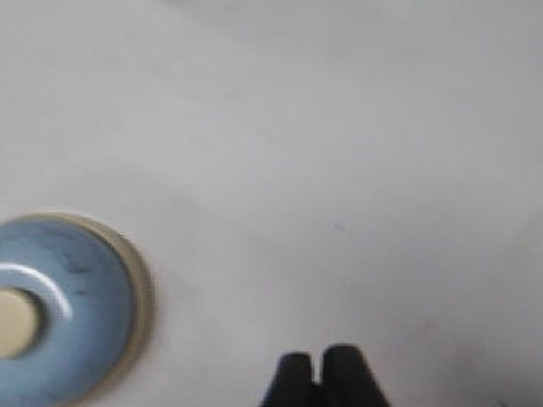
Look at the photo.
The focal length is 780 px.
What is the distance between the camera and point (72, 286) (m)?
0.221 m.
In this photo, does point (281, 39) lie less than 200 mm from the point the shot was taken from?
no
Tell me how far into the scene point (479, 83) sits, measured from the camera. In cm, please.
Roughly 25.3 cm from the viewpoint.
